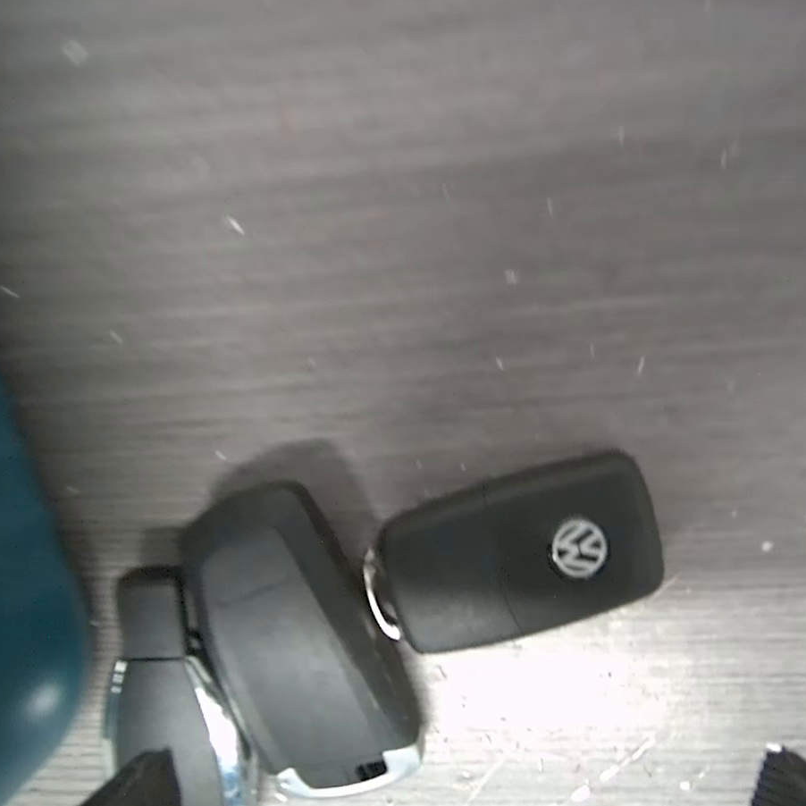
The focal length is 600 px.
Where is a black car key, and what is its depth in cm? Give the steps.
Location: (524, 554)
Endpoints: (491, 480), (534, 631)
Apparent size = sqrt((534 - 491)^2 + (631 - 480)^2) = 157 px
Actual size: about 3.3 cm
Distance from the camera = focal length * actual size / apparent size = 600 * 3.3 / 157 = 12.6 cm
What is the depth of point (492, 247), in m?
0.140
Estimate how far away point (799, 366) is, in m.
0.138
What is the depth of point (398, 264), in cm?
14.2
